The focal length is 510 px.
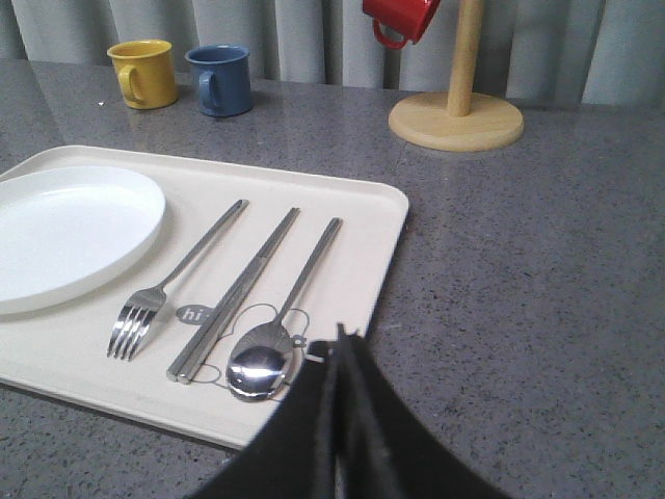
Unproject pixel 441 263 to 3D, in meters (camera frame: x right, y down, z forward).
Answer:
(0.083, 0.019, 0.380)

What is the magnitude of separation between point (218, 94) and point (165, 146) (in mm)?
96

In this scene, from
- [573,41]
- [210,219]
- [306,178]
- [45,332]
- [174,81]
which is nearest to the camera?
[45,332]

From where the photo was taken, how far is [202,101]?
61.2 cm

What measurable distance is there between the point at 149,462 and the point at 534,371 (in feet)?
0.702

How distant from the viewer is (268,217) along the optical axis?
434mm

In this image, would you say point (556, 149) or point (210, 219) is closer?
point (210, 219)

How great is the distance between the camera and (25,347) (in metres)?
0.321

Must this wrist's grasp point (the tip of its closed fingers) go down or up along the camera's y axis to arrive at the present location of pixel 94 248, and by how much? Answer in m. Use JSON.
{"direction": "up", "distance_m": 0.023}

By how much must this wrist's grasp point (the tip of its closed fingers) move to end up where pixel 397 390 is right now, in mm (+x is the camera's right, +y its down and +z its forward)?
(35, 54, 171)

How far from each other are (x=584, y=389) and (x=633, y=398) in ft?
0.080

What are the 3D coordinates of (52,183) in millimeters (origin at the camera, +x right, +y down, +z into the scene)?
(-249, -49, 464)

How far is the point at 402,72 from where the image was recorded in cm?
69.0

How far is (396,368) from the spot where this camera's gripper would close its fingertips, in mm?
193

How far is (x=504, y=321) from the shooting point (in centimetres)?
32.9

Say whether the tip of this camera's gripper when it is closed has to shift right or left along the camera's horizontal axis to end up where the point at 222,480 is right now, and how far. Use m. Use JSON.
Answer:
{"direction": "left", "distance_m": 0.016}

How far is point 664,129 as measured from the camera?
560mm

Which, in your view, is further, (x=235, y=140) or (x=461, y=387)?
(x=235, y=140)

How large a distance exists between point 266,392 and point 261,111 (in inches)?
16.84

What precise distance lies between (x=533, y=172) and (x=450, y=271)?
0.181 meters

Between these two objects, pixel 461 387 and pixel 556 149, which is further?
pixel 556 149

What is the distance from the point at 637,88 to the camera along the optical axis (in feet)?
1.985

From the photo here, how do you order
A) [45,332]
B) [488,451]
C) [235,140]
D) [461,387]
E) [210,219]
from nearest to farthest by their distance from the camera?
[488,451]
[461,387]
[45,332]
[210,219]
[235,140]

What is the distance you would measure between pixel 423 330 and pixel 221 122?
0.394m

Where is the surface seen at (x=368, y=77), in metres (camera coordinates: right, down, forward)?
(0.053, -0.219, 0.702)

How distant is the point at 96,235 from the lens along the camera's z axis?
413 mm

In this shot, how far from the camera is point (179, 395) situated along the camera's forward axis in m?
0.289
